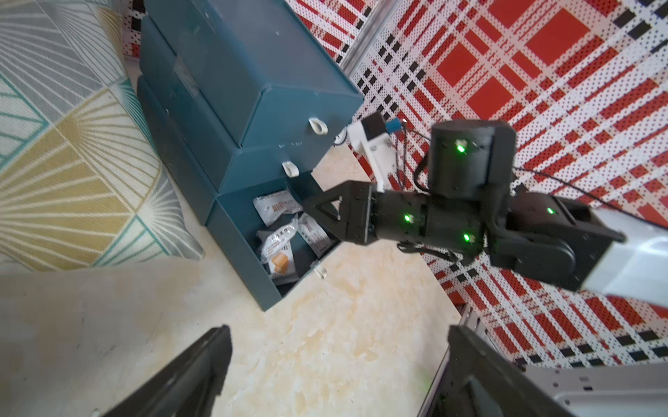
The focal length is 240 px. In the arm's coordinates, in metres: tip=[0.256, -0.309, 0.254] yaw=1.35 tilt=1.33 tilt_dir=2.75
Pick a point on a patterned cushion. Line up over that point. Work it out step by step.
Patterned cushion: pixel (91, 209)
Spot straight below the gripper: (199, 413)
Offset right in the picture ≈ -0.139 m
Offset up in the picture ≈ 0.092 m
Picture right, in the arm's axes = (cos(yaw), sin(yaw)) = (cos(1.35), sin(1.35)) = (0.219, 0.976)
Picture up, in the arm's axes = (-sin(yaw), cos(yaw)) = (-0.976, 0.219)
Move = offset right × picture right + offset up × picture up = -0.139 × (0.219, 0.976) + 0.092 × (-0.976, 0.219) = (-0.120, -0.116) m
Target = tip + move = (0.256, -0.309) + (-0.120, -0.116) = (0.136, -0.425) m
Length of the move = √((-0.120)² + (-0.116)²) = 0.167 m
Lined up before moving (within 0.02 m)? 0.167 ≥ 0.02, so no
